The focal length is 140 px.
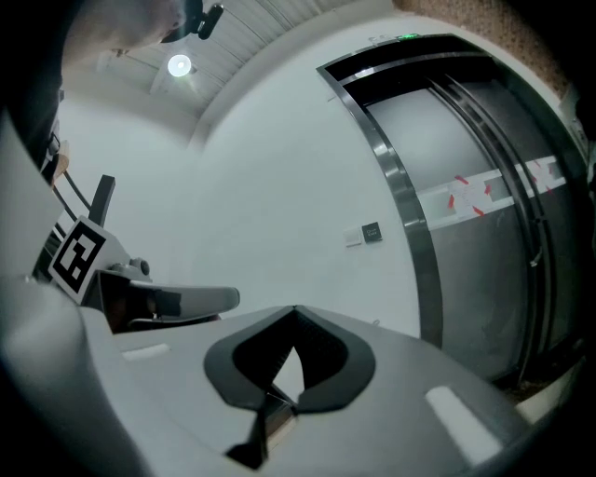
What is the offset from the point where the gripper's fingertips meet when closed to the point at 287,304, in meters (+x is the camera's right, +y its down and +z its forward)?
(-0.068, 0.392, 0.775)

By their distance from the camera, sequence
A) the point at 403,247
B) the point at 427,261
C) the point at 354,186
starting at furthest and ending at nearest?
the point at 354,186 → the point at 403,247 → the point at 427,261

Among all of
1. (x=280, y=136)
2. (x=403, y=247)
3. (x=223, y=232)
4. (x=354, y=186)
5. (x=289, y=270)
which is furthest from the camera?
(x=223, y=232)

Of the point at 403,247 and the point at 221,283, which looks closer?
the point at 403,247

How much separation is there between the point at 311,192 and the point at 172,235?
2628 millimetres

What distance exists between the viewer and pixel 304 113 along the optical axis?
1.040 metres

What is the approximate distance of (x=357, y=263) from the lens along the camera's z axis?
68.7cm

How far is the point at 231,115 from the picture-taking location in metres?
2.074

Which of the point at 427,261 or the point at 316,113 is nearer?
the point at 427,261

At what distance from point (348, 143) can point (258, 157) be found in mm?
897

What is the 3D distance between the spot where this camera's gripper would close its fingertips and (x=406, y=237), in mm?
682

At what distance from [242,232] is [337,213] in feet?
2.839

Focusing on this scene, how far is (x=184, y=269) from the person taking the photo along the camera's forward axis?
2.096 metres

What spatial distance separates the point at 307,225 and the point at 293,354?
863 mm

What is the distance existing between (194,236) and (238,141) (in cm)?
159.2

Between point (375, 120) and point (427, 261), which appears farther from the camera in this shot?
point (375, 120)

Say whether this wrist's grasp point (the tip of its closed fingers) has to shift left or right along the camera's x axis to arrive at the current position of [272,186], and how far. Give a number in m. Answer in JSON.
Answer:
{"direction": "left", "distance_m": 0.206}

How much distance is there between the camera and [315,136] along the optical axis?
937mm

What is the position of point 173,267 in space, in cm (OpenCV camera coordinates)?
(-218.9, 53.8, 196.2)

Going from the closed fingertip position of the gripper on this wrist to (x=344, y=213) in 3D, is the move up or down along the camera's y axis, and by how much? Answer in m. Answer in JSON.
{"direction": "up", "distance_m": 0.184}

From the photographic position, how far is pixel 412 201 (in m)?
0.539

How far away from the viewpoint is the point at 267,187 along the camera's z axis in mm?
1127

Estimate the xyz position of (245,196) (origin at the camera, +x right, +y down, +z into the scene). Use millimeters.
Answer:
(-513, -398, 1282)

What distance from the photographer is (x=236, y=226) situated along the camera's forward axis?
129.8 cm

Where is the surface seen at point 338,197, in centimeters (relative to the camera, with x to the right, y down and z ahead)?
(23.4, -23.5, 78.8)

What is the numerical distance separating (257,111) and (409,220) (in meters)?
2.218

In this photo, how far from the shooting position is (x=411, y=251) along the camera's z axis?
52.4cm
